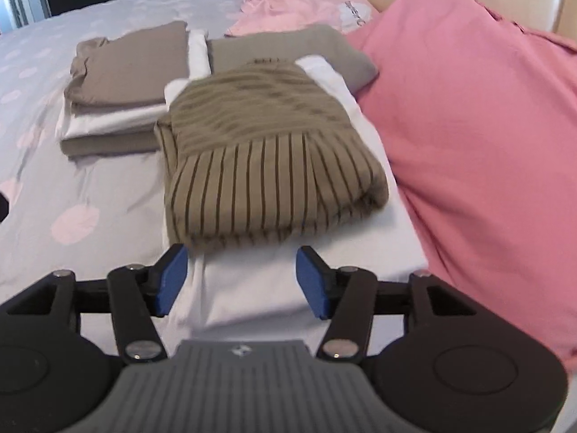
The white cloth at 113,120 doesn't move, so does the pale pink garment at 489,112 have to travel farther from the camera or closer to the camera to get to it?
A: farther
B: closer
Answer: A
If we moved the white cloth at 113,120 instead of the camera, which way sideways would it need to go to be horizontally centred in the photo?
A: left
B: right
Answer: B
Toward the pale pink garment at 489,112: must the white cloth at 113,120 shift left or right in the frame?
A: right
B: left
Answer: A
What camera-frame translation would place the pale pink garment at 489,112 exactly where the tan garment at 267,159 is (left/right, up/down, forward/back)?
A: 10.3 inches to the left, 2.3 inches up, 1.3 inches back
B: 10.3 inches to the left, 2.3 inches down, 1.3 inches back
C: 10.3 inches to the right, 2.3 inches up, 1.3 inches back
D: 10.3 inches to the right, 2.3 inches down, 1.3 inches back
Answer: B
